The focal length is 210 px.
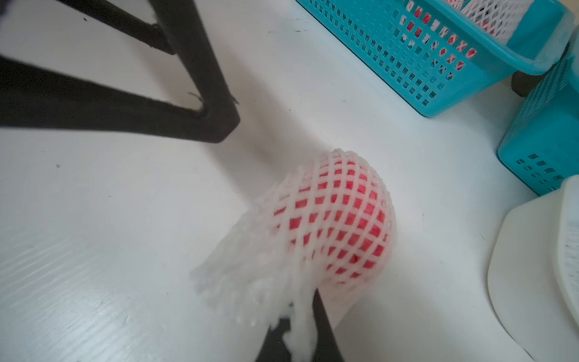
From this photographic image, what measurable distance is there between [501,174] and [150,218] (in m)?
0.384

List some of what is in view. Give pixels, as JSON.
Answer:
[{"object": "foam net", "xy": [247, 272]}]

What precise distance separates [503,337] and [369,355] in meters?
0.123

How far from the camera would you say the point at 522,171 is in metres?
0.246

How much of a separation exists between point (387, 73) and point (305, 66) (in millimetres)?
108

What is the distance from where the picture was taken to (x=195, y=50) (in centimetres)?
6.4

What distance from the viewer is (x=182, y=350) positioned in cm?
13.0

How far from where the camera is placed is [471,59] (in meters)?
0.195

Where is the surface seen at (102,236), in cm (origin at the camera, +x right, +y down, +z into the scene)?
(-12.4, 3.4, 14.5)

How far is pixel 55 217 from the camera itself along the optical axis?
145 millimetres

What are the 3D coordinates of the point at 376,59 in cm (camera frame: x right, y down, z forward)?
(11.7, -15.0, 27.5)

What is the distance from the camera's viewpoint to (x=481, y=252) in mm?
201

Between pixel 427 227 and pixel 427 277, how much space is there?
0.140 ft

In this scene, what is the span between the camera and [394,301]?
0.167 metres

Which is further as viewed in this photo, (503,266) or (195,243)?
(503,266)

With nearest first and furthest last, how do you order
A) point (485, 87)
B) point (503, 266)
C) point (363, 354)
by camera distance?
point (363, 354)
point (503, 266)
point (485, 87)

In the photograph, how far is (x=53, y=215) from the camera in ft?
0.475

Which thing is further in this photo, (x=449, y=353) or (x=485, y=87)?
(x=485, y=87)
